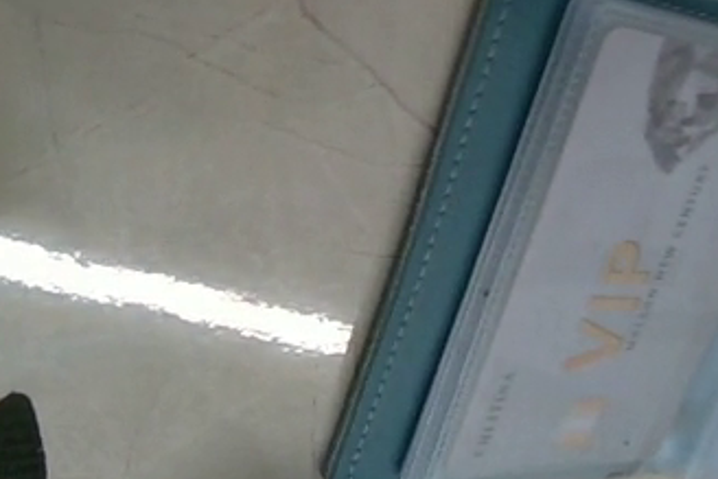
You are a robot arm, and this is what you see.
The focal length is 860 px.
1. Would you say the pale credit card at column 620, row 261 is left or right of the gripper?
right
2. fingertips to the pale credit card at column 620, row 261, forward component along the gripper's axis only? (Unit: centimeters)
5.7
